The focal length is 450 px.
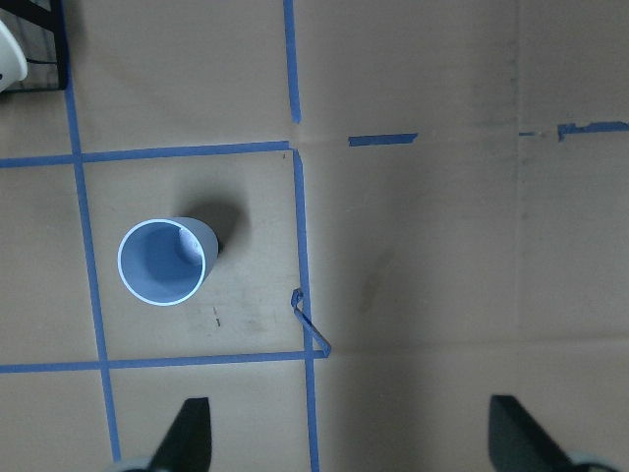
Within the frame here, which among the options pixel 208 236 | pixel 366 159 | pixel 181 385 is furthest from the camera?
pixel 181 385

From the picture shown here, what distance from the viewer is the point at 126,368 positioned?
53.3 cm

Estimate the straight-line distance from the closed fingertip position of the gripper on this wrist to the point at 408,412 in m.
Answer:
0.415

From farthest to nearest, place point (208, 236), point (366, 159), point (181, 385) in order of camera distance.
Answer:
1. point (181, 385)
2. point (366, 159)
3. point (208, 236)

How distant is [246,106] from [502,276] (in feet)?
1.107

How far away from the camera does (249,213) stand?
0.502 m

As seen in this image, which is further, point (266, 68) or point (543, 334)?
point (543, 334)

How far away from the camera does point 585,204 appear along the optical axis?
19.41 inches

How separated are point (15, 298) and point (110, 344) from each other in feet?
0.394

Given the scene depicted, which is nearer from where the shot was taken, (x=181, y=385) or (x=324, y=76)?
(x=324, y=76)

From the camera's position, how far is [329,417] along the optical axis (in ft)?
1.767

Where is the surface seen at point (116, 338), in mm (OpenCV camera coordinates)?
(-235, 120, 527)

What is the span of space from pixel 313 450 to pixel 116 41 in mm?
510

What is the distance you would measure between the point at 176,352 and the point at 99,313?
0.099 m

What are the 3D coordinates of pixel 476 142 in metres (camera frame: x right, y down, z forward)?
(0.168, -0.099, 0.485)

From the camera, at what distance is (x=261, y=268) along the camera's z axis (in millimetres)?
512

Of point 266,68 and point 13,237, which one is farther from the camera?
point 13,237

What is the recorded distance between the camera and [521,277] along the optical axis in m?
0.507

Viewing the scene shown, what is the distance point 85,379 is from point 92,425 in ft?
0.195

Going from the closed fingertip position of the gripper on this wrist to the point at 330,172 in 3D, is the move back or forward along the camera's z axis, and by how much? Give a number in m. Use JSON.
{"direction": "forward", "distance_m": 0.333}

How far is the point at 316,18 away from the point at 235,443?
1.610 feet

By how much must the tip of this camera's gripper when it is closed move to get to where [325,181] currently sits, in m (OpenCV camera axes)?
(-0.004, -0.117, 0.334)

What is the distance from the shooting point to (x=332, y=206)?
499 millimetres

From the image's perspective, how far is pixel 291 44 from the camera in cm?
47.3

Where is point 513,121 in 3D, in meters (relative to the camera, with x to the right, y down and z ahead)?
(0.206, -0.121, 0.481)

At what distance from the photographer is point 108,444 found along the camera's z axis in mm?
549

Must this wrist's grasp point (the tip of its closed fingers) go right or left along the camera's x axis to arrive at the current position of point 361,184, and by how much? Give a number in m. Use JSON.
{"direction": "right", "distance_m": 0.034}
